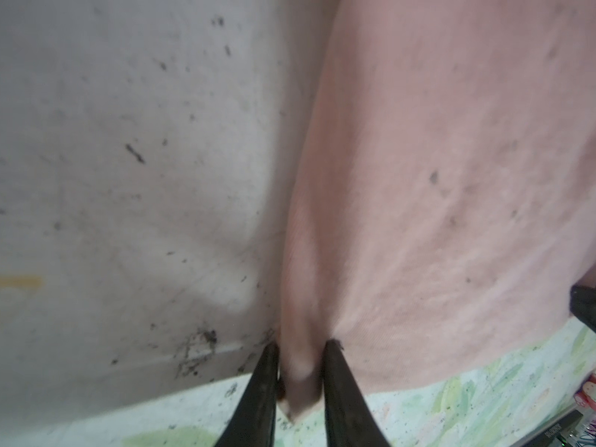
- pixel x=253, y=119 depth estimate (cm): 6.4
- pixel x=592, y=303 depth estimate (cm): 15.8
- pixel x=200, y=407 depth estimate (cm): 9.4
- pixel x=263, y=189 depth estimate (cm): 7.2
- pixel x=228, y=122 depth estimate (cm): 6.2
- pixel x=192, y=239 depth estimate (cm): 7.0
